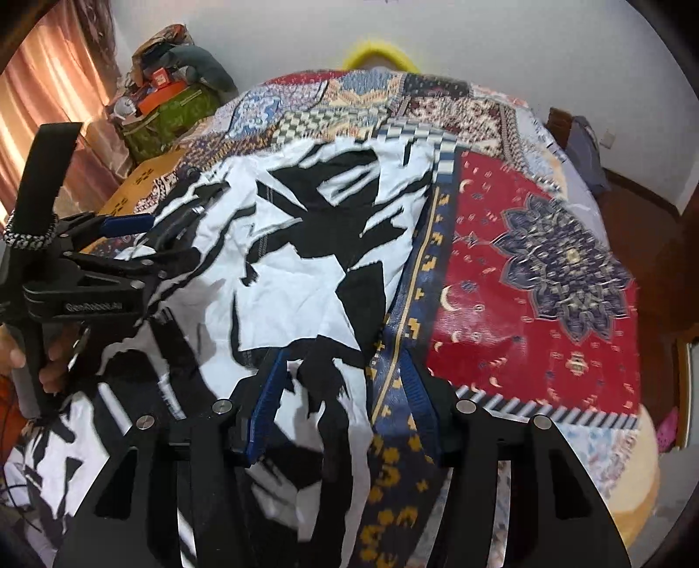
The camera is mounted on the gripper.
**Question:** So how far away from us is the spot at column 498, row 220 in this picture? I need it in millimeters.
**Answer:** 166 mm

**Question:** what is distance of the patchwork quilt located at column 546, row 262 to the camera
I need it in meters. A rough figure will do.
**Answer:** 0.14 m

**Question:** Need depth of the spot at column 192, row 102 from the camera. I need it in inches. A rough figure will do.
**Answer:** 43 in

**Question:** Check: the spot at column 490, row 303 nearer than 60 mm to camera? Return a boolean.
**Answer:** false

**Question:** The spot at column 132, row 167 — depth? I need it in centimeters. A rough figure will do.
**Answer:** 123 cm

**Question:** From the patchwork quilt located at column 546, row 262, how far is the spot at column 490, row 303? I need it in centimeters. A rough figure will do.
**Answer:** 5 cm

